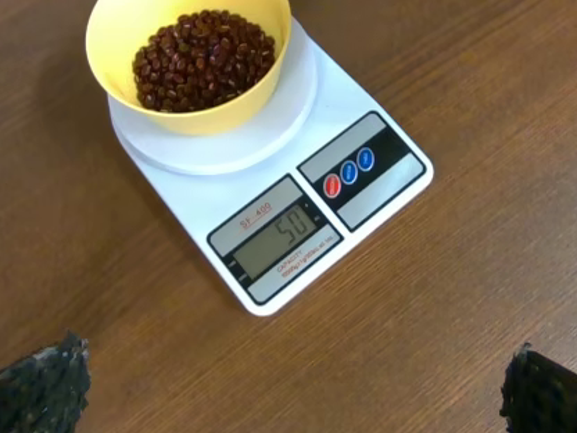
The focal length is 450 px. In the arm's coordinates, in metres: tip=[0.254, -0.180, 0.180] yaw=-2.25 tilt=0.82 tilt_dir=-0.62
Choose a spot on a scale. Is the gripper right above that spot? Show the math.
Scale: pixel (279, 190)
Spot straight below the gripper: (321, 378)
Offset right in the picture ≈ -0.026 m
Offset up in the picture ≈ 0.113 m
Picture right, in the arm's axes = (cos(yaw), sin(yaw)) = (cos(-2.25), sin(-2.25)) = (-0.628, -0.778)
Picture up, in the arm's axes = (-sin(yaw), cos(yaw)) = (0.778, -0.628)
Move = offset right × picture right + offset up × picture up = -0.026 × (-0.628, -0.778) + 0.113 × (0.778, -0.628) = (0.104, -0.051) m
New position = tip + move = (0.254, -0.180) + (0.104, -0.051) = (0.358, -0.231) m
Distance to move = √(0.104² + (-0.051)²) = 0.116 m
Lined up (within 0.02 m)? 0.116 ≥ 0.02, so no
